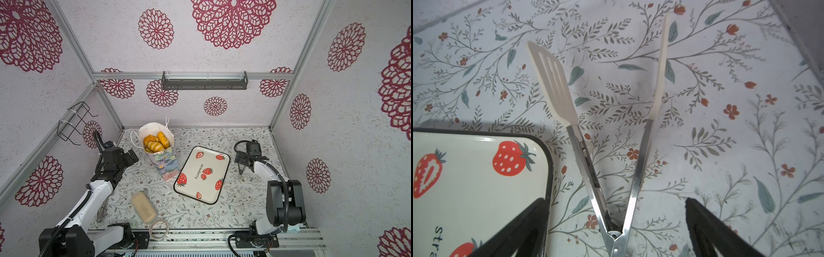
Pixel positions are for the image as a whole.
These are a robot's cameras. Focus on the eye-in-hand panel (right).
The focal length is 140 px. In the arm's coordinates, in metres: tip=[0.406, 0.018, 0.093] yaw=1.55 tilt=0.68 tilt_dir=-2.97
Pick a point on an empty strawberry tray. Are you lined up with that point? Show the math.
Empty strawberry tray: pixel (479, 189)
Where the gripper would land if lowered straight down: (627, 183)
Gap right in the picture ≈ -0.202 m
Gap up in the picture ≈ -0.008 m
Picture right, in the arm's axes = (cos(yaw), sin(yaw)) = (cos(1.55), sin(1.55)) = (0.021, 1.000)
Picture up, in the arm's axes = (-sin(yaw), cos(yaw)) = (-1.000, 0.021)
Move = gap right * picture right + gap up * picture up = -0.202 * (0.021, 1.000) + (-0.008) * (-1.000, 0.021) = (0.004, -0.202) m
Goal = tip + move = (0.406, 0.018) + (0.004, -0.202) = (0.410, -0.184) m
Length of the move = sqrt(0.004^2 + (-0.202)^2) = 0.202 m
Lined up (within 0.02 m)? 0.202 >= 0.02, so no
